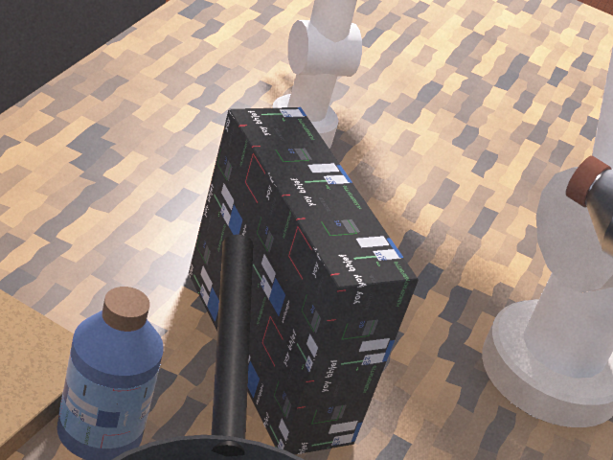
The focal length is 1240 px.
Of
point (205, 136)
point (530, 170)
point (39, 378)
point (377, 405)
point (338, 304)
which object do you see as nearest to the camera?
point (338, 304)

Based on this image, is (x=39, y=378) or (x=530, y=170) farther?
(x=530, y=170)

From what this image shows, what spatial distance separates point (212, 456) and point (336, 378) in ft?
0.46

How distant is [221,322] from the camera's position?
832mm

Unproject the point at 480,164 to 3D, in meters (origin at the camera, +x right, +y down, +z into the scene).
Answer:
(0.185, -0.070, 1.315)

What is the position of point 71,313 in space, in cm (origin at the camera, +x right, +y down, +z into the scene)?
(-18.6, 6.6, 98.7)

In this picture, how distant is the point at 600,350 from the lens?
1.00 m

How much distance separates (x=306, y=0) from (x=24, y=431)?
79.8cm

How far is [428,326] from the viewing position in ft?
3.55

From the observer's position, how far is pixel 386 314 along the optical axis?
860 mm

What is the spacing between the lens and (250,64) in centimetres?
136.0

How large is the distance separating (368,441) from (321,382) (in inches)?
3.93

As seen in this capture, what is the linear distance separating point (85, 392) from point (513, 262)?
499 millimetres

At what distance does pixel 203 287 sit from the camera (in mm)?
1030

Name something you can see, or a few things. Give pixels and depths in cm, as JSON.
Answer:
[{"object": "box", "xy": [303, 277], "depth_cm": 86.6}, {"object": "bottle", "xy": [110, 378], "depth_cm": 82.7}]

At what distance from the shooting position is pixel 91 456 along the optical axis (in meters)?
0.87

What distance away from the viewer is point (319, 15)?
117.0cm
